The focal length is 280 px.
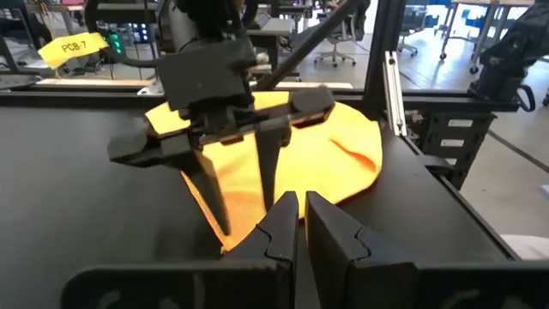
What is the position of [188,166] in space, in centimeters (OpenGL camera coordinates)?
(-7.2, -0.7, -22.7)

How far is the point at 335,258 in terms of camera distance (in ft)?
0.228

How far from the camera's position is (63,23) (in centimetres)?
384.6

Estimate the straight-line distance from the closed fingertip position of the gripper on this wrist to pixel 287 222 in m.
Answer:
0.033

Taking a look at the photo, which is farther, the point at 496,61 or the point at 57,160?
the point at 496,61

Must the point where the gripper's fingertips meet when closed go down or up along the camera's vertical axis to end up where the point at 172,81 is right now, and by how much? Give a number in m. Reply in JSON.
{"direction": "up", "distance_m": 0.068}

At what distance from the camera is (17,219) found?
0.260 m

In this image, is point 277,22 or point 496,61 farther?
point 277,22

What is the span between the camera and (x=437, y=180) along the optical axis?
33.8 centimetres

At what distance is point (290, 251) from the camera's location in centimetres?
6.2

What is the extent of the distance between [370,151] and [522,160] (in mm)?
2529

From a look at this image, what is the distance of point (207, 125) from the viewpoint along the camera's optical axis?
222mm

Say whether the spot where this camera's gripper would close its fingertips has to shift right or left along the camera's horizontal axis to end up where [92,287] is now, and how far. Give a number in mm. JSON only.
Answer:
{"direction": "left", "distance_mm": 34}

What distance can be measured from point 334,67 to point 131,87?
3.774 metres

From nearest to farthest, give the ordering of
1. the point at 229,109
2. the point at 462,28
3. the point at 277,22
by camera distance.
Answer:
the point at 229,109, the point at 277,22, the point at 462,28

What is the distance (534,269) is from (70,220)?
32.5 centimetres

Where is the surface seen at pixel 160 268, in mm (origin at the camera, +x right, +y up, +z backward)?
(-15, -14, -35)

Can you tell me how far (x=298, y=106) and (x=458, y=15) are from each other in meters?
5.690

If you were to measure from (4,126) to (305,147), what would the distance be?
0.474m

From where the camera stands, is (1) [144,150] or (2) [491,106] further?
(2) [491,106]

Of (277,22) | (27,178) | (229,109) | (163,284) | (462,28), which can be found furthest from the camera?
(462,28)

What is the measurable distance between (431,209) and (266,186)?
17.7 centimetres

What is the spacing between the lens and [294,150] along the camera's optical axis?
0.360 meters

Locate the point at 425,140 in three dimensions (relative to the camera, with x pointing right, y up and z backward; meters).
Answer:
(0.302, 0.034, -0.557)

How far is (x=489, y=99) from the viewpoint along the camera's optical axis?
0.536 meters

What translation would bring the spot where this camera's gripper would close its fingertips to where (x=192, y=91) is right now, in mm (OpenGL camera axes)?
(-66, 63, -74)

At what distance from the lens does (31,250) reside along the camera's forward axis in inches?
9.03
